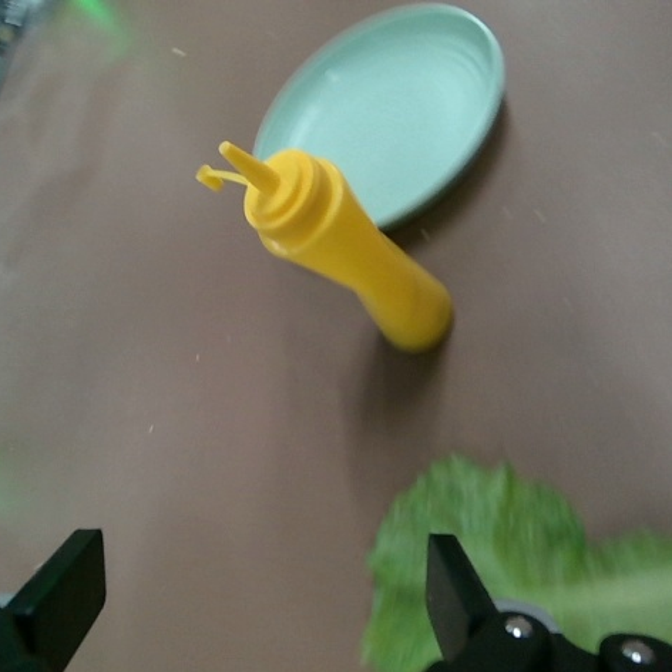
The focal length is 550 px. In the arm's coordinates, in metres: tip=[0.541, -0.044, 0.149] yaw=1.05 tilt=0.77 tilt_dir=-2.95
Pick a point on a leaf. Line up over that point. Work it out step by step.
Leaf: at (639, 583)
Spot straight below the gripper: (445, 566)
Gap right in the picture ≈ 0.087 m
Gap up in the picture ≈ -0.011 m
Picture right, in the arm's axes = (cos(yaw), sin(yaw)) = (cos(1.05), sin(1.05)) = (0.498, 0.867)
Picture up, in the arm's axes = (-sin(yaw), cos(yaw)) = (-0.867, 0.498)
Move = gap right · picture right + gap up · picture up = 0.087 · (0.498, 0.867) + (-0.011) · (-0.867, 0.498) = (0.053, 0.070) m
Goal = tip + move = (0.541, -0.044) + (0.053, 0.070) = (0.594, 0.026) m
Length of the move = √(0.053² + 0.070²) = 0.088 m
Lined up to begin with (within 0.02 m)? 0.088 ≥ 0.02, so no
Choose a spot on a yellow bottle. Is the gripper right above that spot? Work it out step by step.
Yellow bottle: at (308, 217)
Spot straight below the gripper: (445, 566)
Gap right in the picture ≈ 0.017 m, ignoring height (the point only appears left of the landing spot because of the viewpoint)
Gap up in the picture ≈ 0.111 m
Picture right, in the arm's axes = (cos(yaw), sin(yaw)) = (cos(1.05), sin(1.05)) = (0.498, 0.867)
Picture up, in the arm's axes = (-sin(yaw), cos(yaw)) = (-0.867, 0.498)
Move = gap right · picture right + gap up · picture up = 0.017 · (0.498, 0.867) + 0.111 · (-0.867, 0.498) = (-0.088, 0.070) m
Goal = tip + move = (0.541, -0.044) + (-0.088, 0.070) = (0.453, 0.026) m
Length of the move = √((-0.088)² + 0.070²) = 0.112 m
Lined up (within 0.02 m)? 0.112 ≥ 0.02, so no
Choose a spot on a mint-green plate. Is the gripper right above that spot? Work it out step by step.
Mint-green plate: at (396, 100)
Spot straight below the gripper: (445, 566)
Gap right in the picture ≈ 0.004 m
Gap up in the picture ≈ 0.329 m
Picture right, in the arm's axes = (cos(yaw), sin(yaw)) = (cos(1.05), sin(1.05)) = (0.498, 0.867)
Picture up, in the arm's axes = (-sin(yaw), cos(yaw)) = (-0.867, 0.498)
Move = gap right · picture right + gap up · picture up = 0.004 · (0.498, 0.867) + 0.329 · (-0.867, 0.498) = (-0.283, 0.167) m
Goal = tip + move = (0.541, -0.044) + (-0.283, 0.167) = (0.258, 0.123) m
Length of the move = √((-0.283)² + 0.167²) = 0.329 m
Lined up (within 0.02 m)? 0.329 ≥ 0.02, so no
